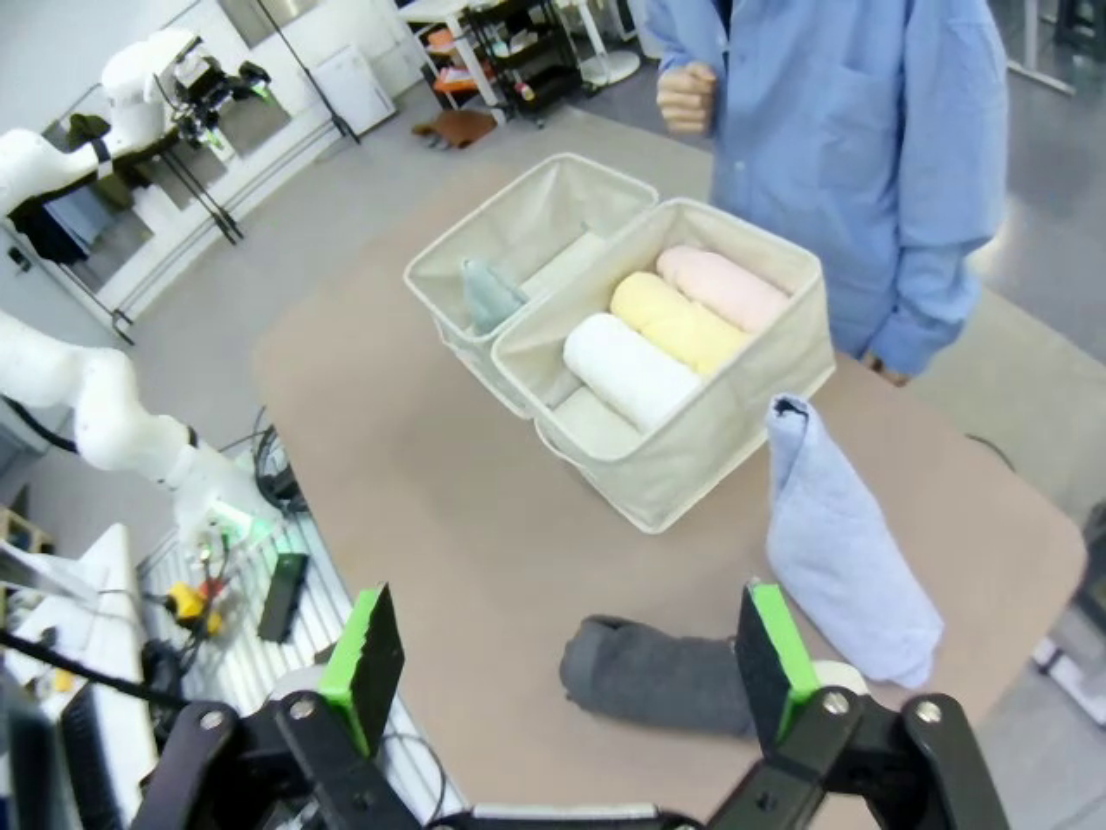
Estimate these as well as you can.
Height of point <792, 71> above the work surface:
25.0 cm
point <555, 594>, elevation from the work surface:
0.0 cm
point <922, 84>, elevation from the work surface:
24.9 cm
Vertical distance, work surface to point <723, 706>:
6.7 cm
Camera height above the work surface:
56.1 cm
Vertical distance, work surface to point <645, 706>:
6.3 cm
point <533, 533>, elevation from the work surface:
0.0 cm
